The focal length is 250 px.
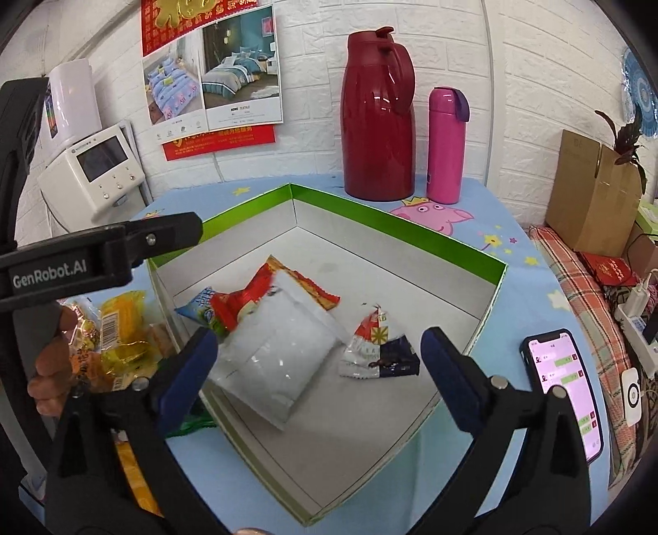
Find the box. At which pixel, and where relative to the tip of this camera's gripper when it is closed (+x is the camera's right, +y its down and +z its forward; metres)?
(447,242), offset (0.107, -0.051, 0.063)

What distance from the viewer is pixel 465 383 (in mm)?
67

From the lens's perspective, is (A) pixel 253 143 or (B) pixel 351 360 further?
(A) pixel 253 143

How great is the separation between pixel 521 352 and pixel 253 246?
0.329m

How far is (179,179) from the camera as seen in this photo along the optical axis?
0.637 metres

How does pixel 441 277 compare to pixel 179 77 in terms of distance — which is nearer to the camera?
pixel 441 277

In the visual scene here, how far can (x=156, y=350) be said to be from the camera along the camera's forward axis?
7.54 inches

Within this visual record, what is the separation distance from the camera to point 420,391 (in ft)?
0.514

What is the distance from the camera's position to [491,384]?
0.202ft

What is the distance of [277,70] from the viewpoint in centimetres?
40.1

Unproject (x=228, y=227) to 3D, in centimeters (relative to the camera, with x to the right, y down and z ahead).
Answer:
(-10.7, -3.8, 29.2)

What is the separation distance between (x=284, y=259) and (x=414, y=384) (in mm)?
206

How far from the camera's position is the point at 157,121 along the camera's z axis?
508mm

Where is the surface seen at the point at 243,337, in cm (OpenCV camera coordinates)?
(-5.0, 5.3, 15.9)

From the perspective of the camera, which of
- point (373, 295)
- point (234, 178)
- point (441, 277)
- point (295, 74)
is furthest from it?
point (234, 178)

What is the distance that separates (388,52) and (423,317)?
38.0 centimetres

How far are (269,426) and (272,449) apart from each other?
0.062 feet

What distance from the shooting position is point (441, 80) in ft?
1.192
